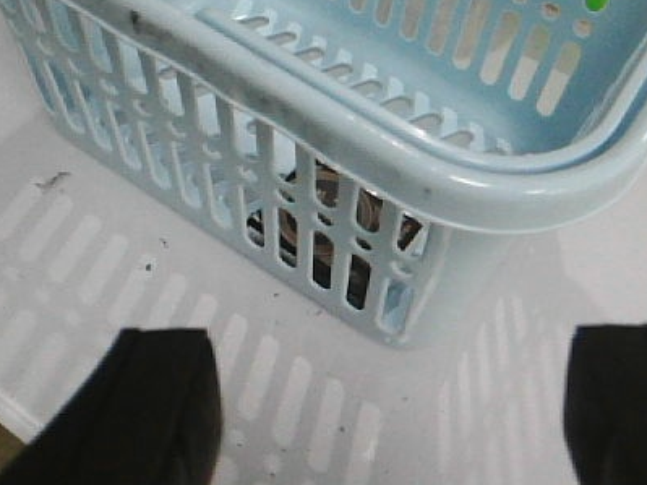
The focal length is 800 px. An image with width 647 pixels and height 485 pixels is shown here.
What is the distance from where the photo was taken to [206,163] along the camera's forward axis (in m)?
0.35

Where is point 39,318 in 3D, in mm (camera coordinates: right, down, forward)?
(-134, 35, 394)

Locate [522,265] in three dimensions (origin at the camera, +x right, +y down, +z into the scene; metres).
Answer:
(0.108, 0.012, 0.430)

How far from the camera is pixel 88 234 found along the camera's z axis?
420 millimetres

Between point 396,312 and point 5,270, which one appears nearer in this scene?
point 396,312

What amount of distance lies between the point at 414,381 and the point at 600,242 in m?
0.14

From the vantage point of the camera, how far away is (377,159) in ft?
0.75

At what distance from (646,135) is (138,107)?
21.6cm

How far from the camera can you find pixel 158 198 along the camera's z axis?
42.9cm

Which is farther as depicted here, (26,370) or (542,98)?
(542,98)

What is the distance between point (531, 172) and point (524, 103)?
238mm

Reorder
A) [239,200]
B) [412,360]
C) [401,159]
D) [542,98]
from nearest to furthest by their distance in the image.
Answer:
1. [401,159]
2. [239,200]
3. [412,360]
4. [542,98]

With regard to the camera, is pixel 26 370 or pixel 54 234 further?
pixel 54 234

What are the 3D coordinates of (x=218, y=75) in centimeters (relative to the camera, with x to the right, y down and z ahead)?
(-3.3, -5.2, 24.7)

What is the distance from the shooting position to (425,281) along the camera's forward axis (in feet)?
1.03

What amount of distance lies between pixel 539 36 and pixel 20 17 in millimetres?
280

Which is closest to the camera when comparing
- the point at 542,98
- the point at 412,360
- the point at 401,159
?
the point at 401,159

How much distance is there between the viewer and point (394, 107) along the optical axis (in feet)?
1.55

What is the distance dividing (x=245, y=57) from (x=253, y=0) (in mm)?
289

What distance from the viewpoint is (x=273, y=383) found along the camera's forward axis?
15.17 inches

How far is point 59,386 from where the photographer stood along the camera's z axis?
0.38 meters

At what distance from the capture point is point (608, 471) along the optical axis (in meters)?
0.09

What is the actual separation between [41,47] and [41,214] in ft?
0.31
